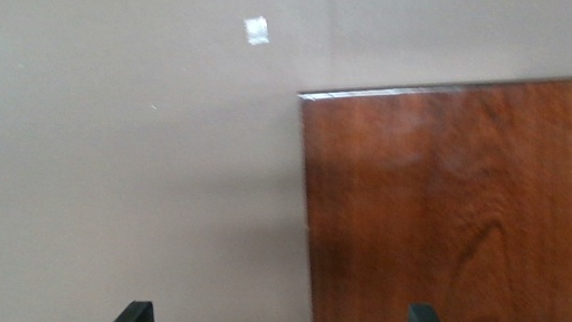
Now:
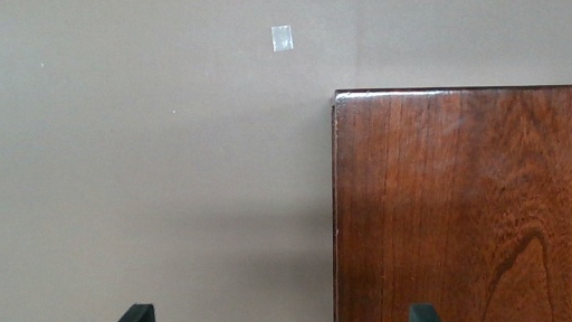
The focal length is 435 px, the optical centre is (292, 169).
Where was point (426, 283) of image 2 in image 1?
[393, 272]
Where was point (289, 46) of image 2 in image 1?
[264, 38]
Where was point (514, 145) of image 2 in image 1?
[473, 141]
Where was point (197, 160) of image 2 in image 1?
[179, 154]
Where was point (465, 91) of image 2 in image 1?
[423, 89]
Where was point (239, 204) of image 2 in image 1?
[223, 194]
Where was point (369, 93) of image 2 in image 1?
[331, 94]
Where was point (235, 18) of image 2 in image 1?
[209, 12]
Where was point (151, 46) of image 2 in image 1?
[128, 43]
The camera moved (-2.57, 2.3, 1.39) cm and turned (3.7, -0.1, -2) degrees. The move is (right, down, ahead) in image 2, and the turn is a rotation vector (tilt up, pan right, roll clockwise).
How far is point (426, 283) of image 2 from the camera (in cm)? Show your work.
Match in image 1: (393, 272)
Lens distortion: small
Corrected for the turn = (393, 272) rotated by (-3.7, 0.1, 2) degrees = (391, 306)
Parallax in x = 391 - 426 = -35 px
Pixels from centre = 391 - 292 = 99 px
Depth = (focal length * move right - pixels from centre * move ahead) / parallax = (435 * (-2.57) - 99 * 1.39) / (-35) = (-1117.95 - 137.61) / (-35) = -1255.56 / (-35) = 35.9 cm
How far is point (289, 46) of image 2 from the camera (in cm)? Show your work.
Match in image 1: (264, 38)
Lens distortion: small
Corrected for the turn = (264, 38) rotated by (-3.7, 0.1, 2) degrees = (269, 67)
Parallax in y = 67 - 46 = 21 px
Pixels from centre = 67 - 169 = -102 px
Depth = (focal length * move down - pixels from centre * move ahead) / parallax = (435 * 2.3 - (-102) * 1.39) / 21 = (1000.5 - (-141.78)) / 21 = 1142.28 / 21 = 54.4 cm
